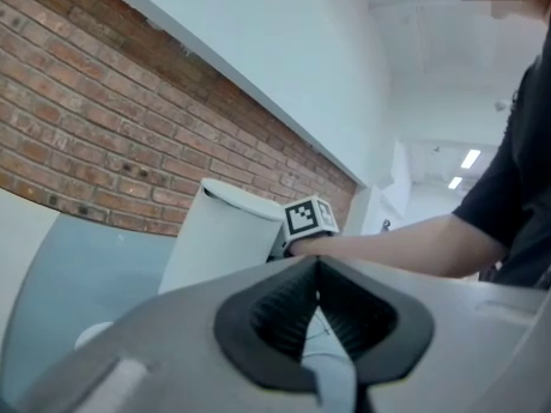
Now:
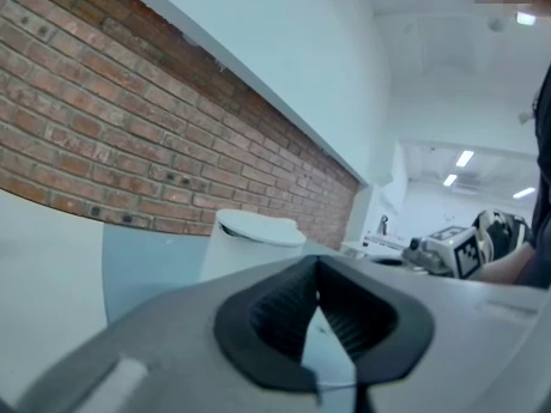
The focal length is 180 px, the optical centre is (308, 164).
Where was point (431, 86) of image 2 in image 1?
[433, 82]
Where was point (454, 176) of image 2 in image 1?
[459, 179]
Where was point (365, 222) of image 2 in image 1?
[364, 225]
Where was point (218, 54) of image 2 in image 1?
[180, 36]
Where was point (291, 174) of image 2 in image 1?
[272, 171]
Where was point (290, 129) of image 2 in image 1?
[270, 122]
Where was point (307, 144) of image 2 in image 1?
[292, 139]
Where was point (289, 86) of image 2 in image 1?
[263, 71]
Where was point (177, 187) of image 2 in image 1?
[135, 179]
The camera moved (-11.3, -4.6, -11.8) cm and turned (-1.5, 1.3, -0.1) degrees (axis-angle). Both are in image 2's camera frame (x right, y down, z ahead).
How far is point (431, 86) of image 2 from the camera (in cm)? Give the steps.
Same point in image 1: (433, 82)
Lens distortion: too large to triangulate
Depth by eye ≈ 209.1 cm
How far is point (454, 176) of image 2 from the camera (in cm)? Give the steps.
Same point in image 1: (459, 179)
Lens distortion: too large to triangulate
Depth by eye ≈ 445.0 cm
